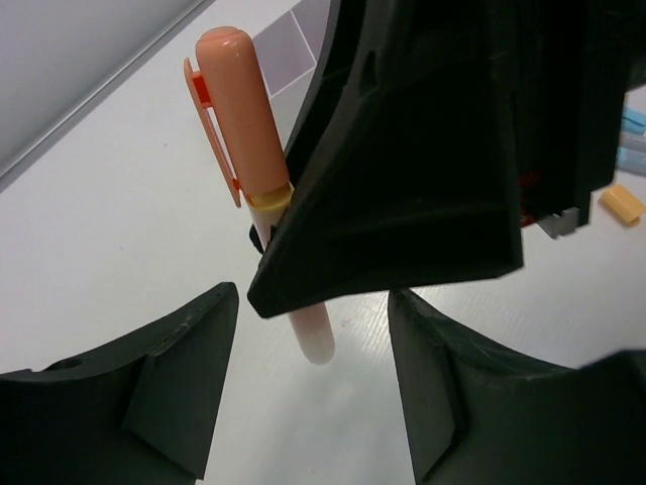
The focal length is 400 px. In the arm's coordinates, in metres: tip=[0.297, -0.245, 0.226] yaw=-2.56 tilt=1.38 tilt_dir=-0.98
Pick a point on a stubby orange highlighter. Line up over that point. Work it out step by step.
Stubby orange highlighter: pixel (227, 85)
Where the gripper would land: (310, 290)
Gap right in the image ~ -0.012 m
Gap up in the image ~ 0.019 m
Image right, in the arm's axes = (cos(yaw), sin(yaw)) = (cos(-2.56), sin(-2.56)) = (-0.836, -0.549)
Image up, in the arm's axes = (-sin(yaw), cos(yaw)) = (0.549, -0.836)
Move = gap right * image right + gap up * image up = -0.012 * (-0.836, -0.549) + 0.019 * (0.549, -0.836) = (0.020, -0.009) m
Target = tip + move = (0.297, -0.245) + (0.020, -0.009) = (0.317, -0.254) m
Distance to move = sqrt(0.020**2 + (-0.009)**2) = 0.022 m
Lined up to begin with (within 0.02 m)? 0.022 >= 0.02, so no
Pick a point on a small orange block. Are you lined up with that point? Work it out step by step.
Small orange block: pixel (618, 197)
Where the gripper would land: (310, 290)
Gap right in the image ~ 0.296 m
Gap up in the image ~ 0.180 m
Image right, in the arm's axes = (cos(yaw), sin(yaw)) = (cos(-2.56), sin(-2.56)) = (-0.836, -0.549)
Image up, in the arm's axes = (-sin(yaw), cos(yaw)) = (0.549, -0.836)
Move = gap right * image right + gap up * image up = 0.296 * (-0.836, -0.549) + 0.180 * (0.549, -0.836) = (-0.149, -0.313) m
Target = tip + move = (0.297, -0.245) + (-0.149, -0.313) = (0.148, -0.558) m
Distance to move = sqrt((-0.149)**2 + (-0.313)**2) = 0.347 m
Lined up (within 0.02 m)? 0.347 >= 0.02, so no
